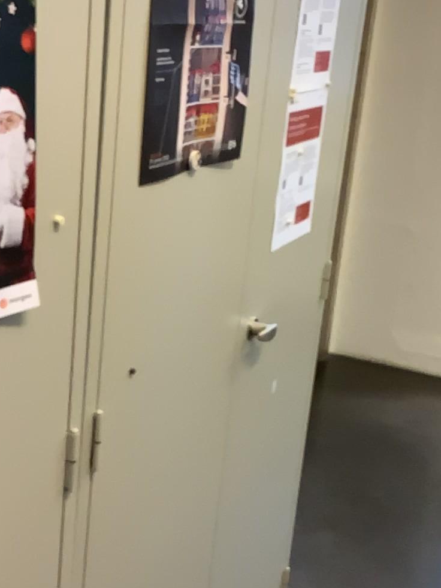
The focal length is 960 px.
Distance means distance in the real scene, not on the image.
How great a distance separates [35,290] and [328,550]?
195cm

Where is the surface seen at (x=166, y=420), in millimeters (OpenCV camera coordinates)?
(-88, 204, 1573)

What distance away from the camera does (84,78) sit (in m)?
1.12

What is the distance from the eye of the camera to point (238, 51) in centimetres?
150

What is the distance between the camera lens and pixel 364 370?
422 centimetres

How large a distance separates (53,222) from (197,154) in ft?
1.23

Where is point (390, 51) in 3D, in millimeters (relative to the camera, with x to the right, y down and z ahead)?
(695, -990, 3893)

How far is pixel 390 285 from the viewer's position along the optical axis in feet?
13.8

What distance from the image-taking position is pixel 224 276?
1676 millimetres

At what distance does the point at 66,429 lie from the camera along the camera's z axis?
1.27 metres

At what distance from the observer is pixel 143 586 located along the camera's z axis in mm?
1634

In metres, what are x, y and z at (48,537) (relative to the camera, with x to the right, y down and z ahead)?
(-0.23, 0.32, 1.29)

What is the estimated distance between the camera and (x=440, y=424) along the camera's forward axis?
3.77 m

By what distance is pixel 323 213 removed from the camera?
6.69 feet
